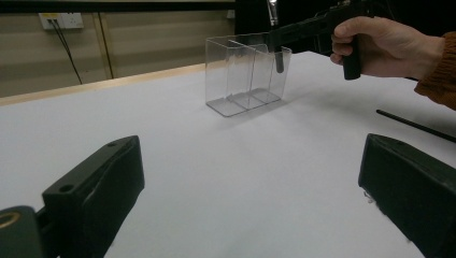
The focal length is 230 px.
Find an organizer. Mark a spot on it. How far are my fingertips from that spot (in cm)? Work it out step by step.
Where the fingertips would meet: at (248, 144), depth ≈ 11.4 cm
Organizer: at (245, 77), depth ≈ 32.7 cm
Forward = object depth - fingertip depth = 32.7 - 11.4 = 21.3 cm
Right of the fingertips ≈ 1.5 cm
Down from the fingertips ≈ -8.0 cm
Distance = sqrt(forward^2 + right^2 + down^2) = sqrt(21.3^2 + 1.5^2 + (-8.0)^2) = 22.8 cm
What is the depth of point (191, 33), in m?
1.61
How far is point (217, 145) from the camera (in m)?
0.29
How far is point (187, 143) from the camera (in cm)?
28.6
